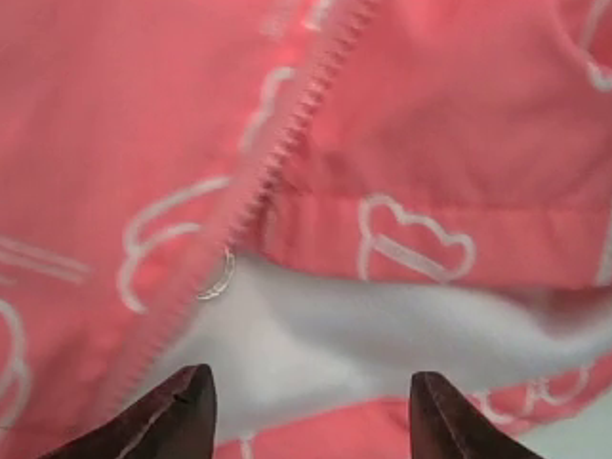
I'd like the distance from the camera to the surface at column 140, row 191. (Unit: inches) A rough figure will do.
7 inches
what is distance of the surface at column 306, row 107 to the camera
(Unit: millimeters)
187 millimeters
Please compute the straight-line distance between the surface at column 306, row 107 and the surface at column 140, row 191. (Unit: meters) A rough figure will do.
0.05 meters
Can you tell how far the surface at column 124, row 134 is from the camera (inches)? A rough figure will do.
6 inches
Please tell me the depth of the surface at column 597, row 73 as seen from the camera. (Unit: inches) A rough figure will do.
7 inches
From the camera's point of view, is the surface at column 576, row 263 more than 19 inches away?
Nope
